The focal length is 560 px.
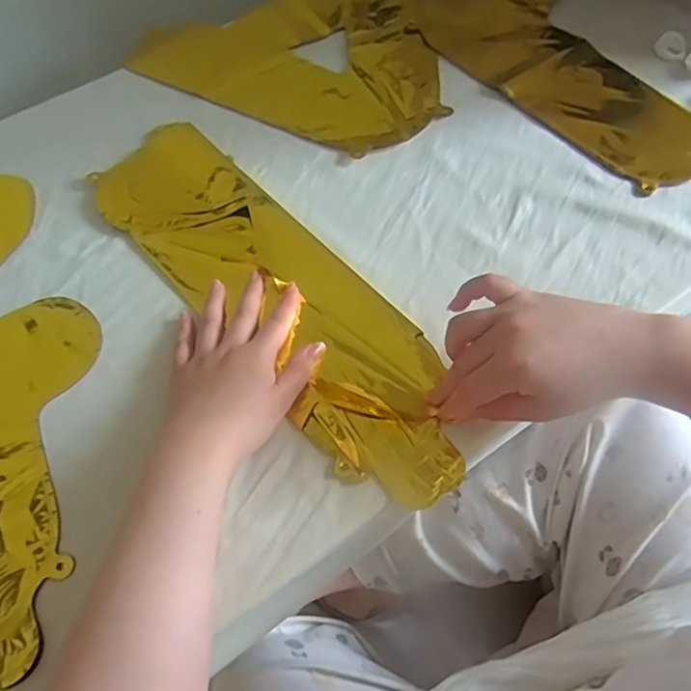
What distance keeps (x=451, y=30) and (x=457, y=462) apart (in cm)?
49.3

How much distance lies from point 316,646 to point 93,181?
522 mm

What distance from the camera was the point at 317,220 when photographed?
1.662 feet

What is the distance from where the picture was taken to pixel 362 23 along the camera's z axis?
64.3 centimetres

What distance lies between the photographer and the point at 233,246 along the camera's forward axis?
1.624ft

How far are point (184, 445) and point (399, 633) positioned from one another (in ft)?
2.017

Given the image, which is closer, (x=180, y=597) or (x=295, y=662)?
(x=180, y=597)

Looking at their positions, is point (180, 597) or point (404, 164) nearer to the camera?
point (180, 597)

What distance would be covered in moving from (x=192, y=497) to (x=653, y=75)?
0.609 meters

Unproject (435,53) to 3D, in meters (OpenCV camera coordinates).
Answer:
(0.099, -0.322, 0.612)

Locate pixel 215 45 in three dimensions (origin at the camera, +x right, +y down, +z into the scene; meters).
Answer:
(-0.152, -0.350, 0.648)

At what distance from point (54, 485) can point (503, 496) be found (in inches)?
16.04

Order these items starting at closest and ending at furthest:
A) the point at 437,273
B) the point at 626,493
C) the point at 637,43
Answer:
the point at 437,273 → the point at 626,493 → the point at 637,43

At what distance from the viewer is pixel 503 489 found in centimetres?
56.7

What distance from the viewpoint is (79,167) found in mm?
548

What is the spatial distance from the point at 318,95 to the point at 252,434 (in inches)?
15.37

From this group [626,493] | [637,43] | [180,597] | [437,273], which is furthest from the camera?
[637,43]

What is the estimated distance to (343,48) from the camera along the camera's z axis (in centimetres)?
62.2

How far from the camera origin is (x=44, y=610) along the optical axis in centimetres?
36.1

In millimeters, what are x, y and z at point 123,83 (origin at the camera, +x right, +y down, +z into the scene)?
(-246, -290, 614)

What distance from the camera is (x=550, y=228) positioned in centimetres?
49.0

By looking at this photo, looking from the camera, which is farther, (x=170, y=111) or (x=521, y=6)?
(x=521, y=6)

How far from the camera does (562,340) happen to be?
0.343 meters
